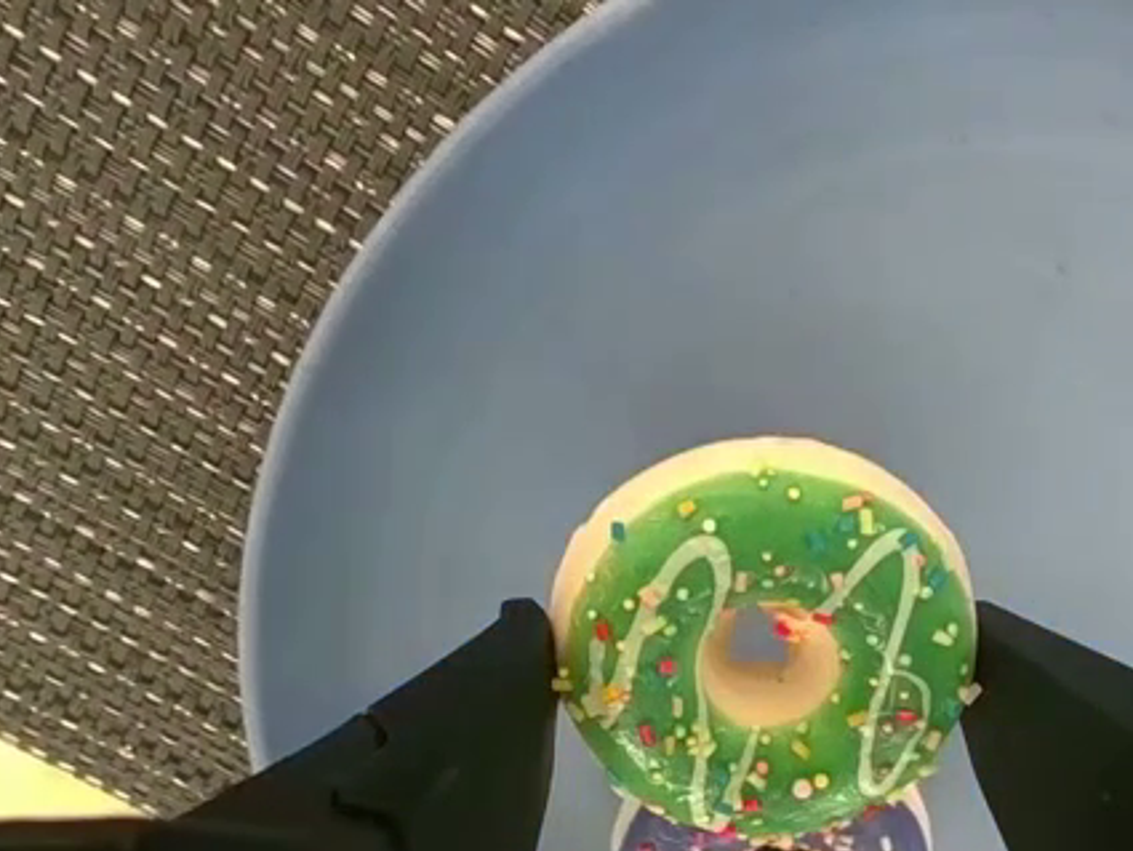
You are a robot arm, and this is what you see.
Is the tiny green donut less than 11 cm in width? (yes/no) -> Yes.
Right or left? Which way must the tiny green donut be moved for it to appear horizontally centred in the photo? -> Left.
